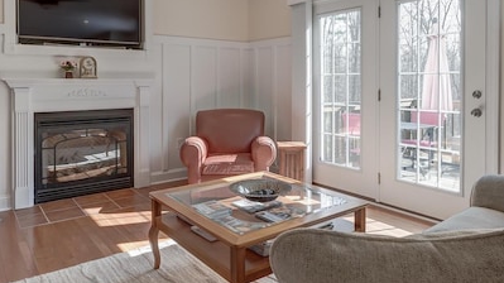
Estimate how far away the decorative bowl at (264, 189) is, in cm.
222.1
